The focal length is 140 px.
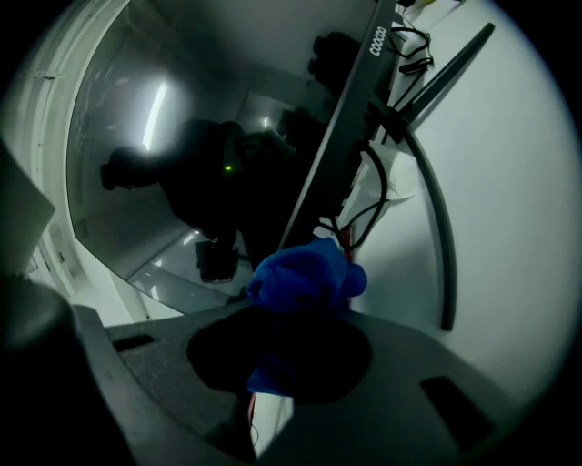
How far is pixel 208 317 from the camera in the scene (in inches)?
2.65

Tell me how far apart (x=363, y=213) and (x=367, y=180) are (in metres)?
0.059

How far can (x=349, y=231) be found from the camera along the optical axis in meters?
0.216

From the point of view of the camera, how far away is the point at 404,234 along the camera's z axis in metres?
0.116

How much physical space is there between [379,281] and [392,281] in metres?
0.017

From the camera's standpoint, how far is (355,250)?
19.3 cm

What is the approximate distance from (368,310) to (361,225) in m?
0.121

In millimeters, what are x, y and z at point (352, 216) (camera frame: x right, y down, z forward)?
(119, -26, 225)

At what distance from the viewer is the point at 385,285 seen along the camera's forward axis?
0.405 ft

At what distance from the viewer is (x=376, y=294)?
0.425 ft

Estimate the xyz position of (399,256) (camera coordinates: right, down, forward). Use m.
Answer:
(0.118, 0.026, 0.115)

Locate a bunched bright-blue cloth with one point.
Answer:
(305, 278)

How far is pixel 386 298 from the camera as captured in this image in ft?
0.379

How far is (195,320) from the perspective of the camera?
61 mm

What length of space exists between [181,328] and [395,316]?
0.167 meters
